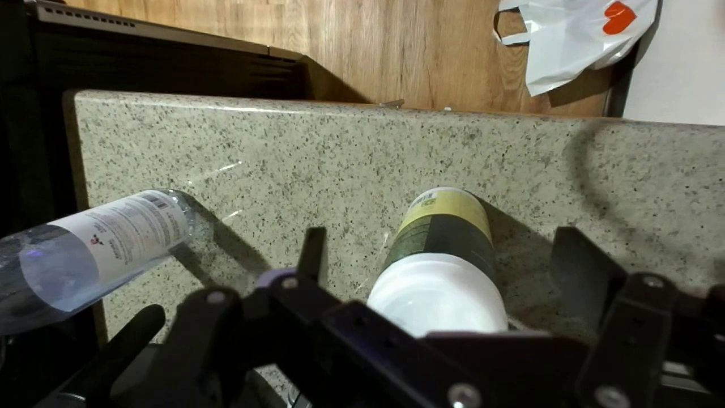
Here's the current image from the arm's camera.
3D dist the point at (294, 50) to the point at (404, 326): 1196 mm
measured depth of the white bag: 932 mm
further back: the point at (432, 22) or the point at (573, 293): the point at (432, 22)
